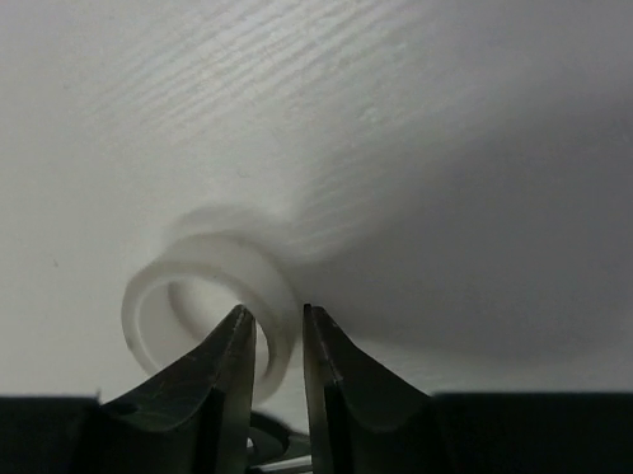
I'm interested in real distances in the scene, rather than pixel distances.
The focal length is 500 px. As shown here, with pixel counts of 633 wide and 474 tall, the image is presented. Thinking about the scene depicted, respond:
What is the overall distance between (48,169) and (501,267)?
13.5 centimetres

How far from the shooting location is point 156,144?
13.8 cm

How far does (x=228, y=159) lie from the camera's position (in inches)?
5.33

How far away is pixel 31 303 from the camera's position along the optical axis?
0.580ft

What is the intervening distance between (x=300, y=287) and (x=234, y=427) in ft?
0.209

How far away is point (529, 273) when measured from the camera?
12.8cm

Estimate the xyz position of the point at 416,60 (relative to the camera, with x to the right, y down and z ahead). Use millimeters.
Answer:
(22, -40, 115)

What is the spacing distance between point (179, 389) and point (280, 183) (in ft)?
0.222

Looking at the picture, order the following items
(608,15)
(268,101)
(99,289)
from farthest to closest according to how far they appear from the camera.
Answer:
(99,289) > (268,101) > (608,15)

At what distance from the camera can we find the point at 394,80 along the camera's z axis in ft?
0.386

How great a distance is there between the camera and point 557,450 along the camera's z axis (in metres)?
0.033

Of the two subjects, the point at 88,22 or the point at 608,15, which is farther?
the point at 88,22

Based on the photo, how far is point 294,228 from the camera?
0.139 metres

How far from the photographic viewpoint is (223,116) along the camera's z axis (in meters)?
0.131

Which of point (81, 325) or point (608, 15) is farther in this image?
point (81, 325)

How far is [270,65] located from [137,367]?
0.117 m

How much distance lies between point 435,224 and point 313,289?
3.9 cm

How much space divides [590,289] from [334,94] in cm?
7.8

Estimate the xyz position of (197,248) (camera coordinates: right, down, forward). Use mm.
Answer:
(-35, 3, 147)

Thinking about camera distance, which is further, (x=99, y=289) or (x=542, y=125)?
(x=99, y=289)

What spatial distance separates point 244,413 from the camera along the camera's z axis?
105mm

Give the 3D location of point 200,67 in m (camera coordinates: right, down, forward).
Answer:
(-0.030, -0.043, 0.127)

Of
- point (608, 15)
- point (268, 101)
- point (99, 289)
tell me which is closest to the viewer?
point (608, 15)
